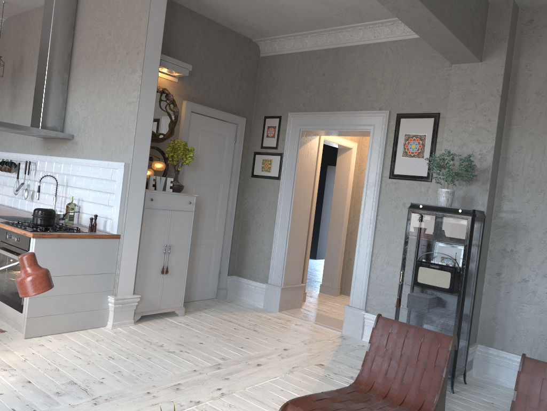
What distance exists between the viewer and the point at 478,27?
404cm

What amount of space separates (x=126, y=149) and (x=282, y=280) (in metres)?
2.39

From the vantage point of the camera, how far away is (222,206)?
5.86m

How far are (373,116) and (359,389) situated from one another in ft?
10.0

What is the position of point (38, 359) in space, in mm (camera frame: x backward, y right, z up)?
(-3435, -1853, -1115)

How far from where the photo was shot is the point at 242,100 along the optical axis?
597 centimetres

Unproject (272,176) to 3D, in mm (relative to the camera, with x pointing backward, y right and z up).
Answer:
(-5866, -263, 354)

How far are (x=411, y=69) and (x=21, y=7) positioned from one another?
4.78 meters

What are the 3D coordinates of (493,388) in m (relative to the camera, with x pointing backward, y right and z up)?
(-3.98, 1.68, -1.53)

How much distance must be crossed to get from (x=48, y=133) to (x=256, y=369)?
317cm

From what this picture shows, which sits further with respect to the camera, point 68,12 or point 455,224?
point 68,12

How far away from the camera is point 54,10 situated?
4.95m

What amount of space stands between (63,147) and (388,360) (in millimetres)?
4130

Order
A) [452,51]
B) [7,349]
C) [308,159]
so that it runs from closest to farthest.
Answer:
[7,349]
[452,51]
[308,159]

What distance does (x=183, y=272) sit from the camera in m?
4.98

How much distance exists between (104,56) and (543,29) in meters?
4.09

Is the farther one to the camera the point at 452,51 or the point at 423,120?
the point at 423,120

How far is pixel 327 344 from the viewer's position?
463cm

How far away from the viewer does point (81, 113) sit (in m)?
4.93

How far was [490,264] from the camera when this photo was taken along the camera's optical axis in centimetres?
423

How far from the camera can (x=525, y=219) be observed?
4076mm

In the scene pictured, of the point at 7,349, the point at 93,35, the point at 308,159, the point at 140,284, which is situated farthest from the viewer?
the point at 308,159

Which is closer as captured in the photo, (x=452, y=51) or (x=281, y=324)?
(x=452, y=51)
